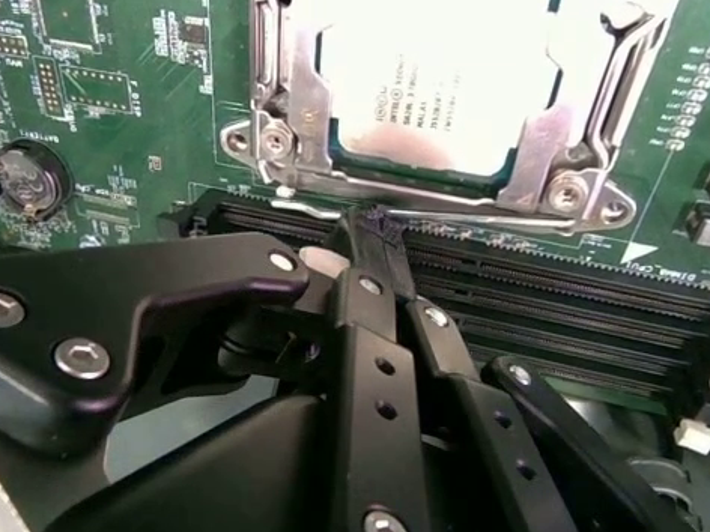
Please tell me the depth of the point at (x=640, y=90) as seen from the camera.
That's 12.2cm.
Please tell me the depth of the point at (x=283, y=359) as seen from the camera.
That's 10.9cm.
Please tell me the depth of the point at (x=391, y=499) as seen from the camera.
That's 6.8cm.
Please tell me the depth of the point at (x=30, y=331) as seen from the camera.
That's 7.0cm.
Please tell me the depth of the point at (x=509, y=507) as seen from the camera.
That's 7.8cm.
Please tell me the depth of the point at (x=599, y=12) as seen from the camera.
That's 11.5cm.
